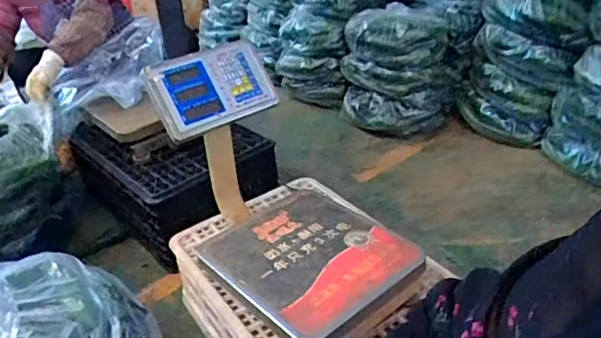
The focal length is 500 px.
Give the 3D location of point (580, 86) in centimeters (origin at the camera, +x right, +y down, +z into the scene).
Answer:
(83.9, -24.8, 153.5)

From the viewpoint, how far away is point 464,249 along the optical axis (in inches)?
52.38

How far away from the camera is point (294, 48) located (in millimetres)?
2119

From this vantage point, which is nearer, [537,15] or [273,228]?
[273,228]

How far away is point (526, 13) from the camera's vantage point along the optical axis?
1667 mm

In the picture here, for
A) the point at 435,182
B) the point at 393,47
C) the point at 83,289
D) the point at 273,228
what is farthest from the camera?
the point at 393,47

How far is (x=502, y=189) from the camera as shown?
154.3cm

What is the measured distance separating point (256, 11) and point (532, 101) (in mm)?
1178

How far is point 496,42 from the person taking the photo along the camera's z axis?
177.2 centimetres

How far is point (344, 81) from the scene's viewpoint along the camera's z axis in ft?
6.544

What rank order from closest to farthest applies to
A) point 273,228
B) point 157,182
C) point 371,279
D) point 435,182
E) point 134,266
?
point 371,279 → point 273,228 → point 157,182 → point 134,266 → point 435,182

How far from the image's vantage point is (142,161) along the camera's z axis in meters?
1.346

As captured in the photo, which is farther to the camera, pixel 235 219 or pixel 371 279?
pixel 235 219

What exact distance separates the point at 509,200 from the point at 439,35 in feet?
2.219

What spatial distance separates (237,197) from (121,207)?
45.5 cm

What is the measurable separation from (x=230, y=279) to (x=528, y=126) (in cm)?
125.7

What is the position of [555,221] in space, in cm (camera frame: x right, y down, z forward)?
(69.7, 14.5, 139.3)

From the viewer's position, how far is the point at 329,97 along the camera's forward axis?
6.914 ft

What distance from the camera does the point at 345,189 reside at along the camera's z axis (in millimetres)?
1650

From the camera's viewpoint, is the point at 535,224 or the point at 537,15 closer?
the point at 535,224

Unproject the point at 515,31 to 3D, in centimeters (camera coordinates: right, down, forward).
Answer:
(71.9, -46.0, 171.4)

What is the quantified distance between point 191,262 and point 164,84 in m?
0.393

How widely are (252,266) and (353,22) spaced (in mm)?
1319
